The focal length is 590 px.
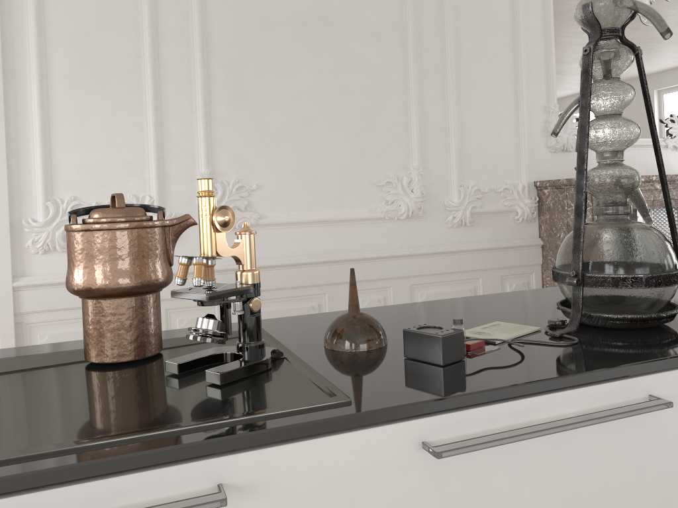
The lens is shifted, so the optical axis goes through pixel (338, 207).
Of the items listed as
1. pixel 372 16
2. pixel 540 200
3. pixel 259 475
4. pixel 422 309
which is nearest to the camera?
pixel 259 475

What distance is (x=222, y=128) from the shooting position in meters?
3.55

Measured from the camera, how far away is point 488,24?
167 inches

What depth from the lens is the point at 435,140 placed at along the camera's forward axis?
160 inches

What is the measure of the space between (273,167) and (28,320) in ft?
5.29

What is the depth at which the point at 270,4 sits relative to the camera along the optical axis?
12.0ft

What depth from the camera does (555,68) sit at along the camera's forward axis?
174 inches

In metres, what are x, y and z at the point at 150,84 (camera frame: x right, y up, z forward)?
(-1.09, 0.71, 3.38)

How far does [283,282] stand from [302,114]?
107 centimetres

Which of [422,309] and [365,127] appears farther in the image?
[365,127]

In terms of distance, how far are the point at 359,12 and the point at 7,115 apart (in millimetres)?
2198

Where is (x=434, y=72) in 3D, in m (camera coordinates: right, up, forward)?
(0.66, 0.94, 4.07)

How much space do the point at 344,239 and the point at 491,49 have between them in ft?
5.81

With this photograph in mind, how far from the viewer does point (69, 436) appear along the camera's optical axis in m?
0.67

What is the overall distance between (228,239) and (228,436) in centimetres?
298

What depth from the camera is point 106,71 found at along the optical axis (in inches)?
131

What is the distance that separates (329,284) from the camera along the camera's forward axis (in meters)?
3.76

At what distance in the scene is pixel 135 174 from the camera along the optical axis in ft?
11.1

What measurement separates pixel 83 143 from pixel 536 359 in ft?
9.89

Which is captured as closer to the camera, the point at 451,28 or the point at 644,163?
the point at 451,28

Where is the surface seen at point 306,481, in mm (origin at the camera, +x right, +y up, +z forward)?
(-36, -309, 658)

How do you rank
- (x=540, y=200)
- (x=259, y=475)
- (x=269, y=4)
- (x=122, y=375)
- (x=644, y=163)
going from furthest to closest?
1. (x=644, y=163)
2. (x=540, y=200)
3. (x=269, y=4)
4. (x=122, y=375)
5. (x=259, y=475)

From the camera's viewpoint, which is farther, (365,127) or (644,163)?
(644,163)
